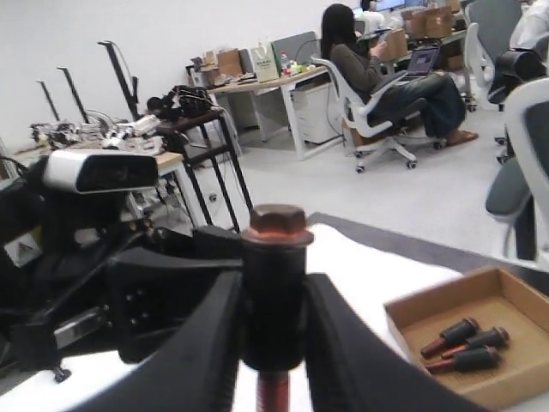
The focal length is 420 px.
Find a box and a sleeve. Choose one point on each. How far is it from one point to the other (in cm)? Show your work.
Box: pixel (229, 66), depth ≈ 472.4 cm
Sleeve: pixel (363, 76), depth ≈ 304.5 cm
Gap in the image plane ≈ 128.8 cm
Depth gap = 472.4 − 304.5 = 167.9 cm
Total distance = √(gap in the image plane² + depth gap²) = √(128.8² + 167.9²) = 211.6 cm
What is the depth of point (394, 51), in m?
3.588
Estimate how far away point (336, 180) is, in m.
3.293
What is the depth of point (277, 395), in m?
0.112
